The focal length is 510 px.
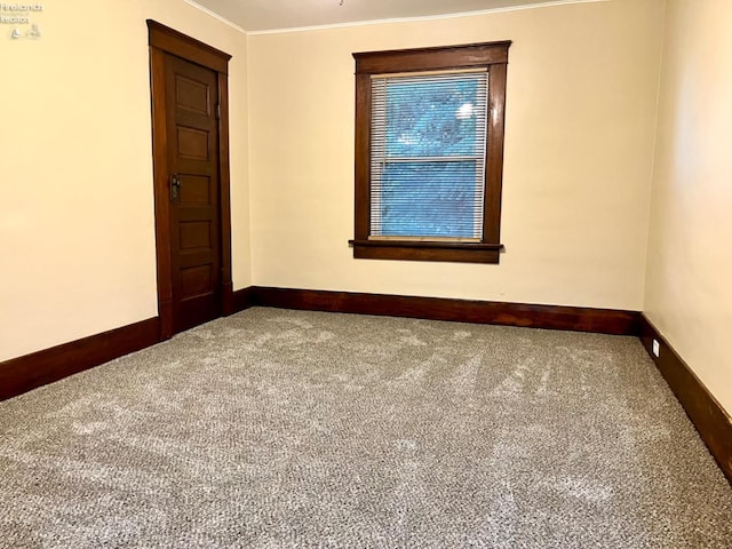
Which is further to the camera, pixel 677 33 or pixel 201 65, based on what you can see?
pixel 201 65

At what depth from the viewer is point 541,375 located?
9.97 ft

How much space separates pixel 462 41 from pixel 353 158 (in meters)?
1.29

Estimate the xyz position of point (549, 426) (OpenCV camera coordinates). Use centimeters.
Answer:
(85, 70, 234)

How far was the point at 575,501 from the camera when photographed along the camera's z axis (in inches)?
68.2

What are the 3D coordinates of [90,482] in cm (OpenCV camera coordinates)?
(-99, 75, 183)

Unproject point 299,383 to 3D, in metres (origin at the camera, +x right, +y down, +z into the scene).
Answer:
(-0.38, 0.62, 2.87)

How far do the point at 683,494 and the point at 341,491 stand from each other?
1.19 metres

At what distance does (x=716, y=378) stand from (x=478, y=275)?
2302 millimetres

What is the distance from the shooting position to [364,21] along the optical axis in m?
4.31

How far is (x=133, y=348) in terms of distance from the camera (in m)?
3.46

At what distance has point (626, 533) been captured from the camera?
5.13 ft

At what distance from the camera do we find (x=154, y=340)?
3656mm

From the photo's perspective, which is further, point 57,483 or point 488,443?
point 488,443

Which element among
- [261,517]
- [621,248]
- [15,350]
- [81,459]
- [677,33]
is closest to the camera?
[261,517]

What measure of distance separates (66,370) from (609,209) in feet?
12.8

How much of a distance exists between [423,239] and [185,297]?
2030mm

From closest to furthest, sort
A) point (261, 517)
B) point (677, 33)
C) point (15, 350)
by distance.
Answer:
point (261, 517), point (15, 350), point (677, 33)

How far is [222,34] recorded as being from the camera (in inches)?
168

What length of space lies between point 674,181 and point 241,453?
9.61ft

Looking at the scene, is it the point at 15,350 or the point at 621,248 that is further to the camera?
the point at 621,248

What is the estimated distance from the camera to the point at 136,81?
3393 mm

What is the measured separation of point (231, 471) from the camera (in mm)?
1918
